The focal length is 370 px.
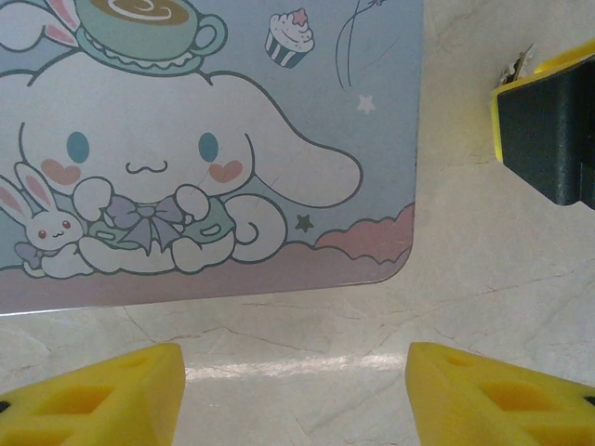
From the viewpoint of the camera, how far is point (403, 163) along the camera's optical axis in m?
0.119

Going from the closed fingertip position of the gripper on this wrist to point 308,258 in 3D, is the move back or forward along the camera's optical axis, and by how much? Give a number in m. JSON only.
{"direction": "forward", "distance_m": 0.025}

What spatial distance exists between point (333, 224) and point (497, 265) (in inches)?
6.22

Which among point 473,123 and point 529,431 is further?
point 473,123

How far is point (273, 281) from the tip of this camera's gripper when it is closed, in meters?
0.030

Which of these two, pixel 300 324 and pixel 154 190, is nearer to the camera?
pixel 154 190

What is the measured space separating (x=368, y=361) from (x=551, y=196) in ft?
0.423

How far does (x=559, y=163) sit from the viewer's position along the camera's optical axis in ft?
0.482

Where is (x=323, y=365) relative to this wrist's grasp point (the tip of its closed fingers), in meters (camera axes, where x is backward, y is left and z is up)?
(-0.116, -0.017, -0.046)

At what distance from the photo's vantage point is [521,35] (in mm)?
203

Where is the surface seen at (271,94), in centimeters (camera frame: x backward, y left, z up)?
(-10.6, 0.6, 3.8)

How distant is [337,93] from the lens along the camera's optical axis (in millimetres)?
111

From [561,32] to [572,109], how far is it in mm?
113

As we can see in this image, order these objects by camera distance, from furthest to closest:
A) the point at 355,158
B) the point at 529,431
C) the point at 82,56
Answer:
the point at 355,158, the point at 82,56, the point at 529,431

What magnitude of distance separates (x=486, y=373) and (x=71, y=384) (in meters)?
0.083

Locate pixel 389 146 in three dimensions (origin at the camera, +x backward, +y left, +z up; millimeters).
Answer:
(-117, -31, 25)

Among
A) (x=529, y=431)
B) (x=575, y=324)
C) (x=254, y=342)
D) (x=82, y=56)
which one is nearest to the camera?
(x=529, y=431)

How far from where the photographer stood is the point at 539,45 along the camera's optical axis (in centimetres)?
20.7

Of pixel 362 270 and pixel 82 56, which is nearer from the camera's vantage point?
pixel 82 56

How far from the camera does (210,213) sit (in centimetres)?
10.9

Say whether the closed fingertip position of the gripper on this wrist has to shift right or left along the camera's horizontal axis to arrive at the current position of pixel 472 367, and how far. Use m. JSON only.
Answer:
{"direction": "right", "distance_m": 0.037}

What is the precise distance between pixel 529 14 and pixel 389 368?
0.715 feet

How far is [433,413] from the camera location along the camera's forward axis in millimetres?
79

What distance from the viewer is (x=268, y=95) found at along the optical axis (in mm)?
106

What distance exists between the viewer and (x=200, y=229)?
0.109 meters

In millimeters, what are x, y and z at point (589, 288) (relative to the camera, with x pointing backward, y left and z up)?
(-243, -200, -43)

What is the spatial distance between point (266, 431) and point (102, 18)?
21.0 cm
